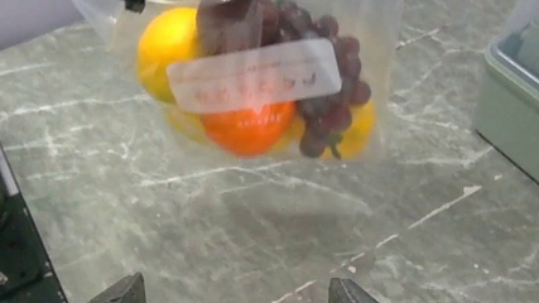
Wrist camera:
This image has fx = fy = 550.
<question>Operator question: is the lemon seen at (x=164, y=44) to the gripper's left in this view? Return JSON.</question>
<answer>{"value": true}</answer>
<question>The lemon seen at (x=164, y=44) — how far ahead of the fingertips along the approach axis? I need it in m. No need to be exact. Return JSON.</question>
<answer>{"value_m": 0.27}</answer>
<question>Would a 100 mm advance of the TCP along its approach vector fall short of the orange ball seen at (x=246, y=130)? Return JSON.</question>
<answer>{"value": true}</answer>
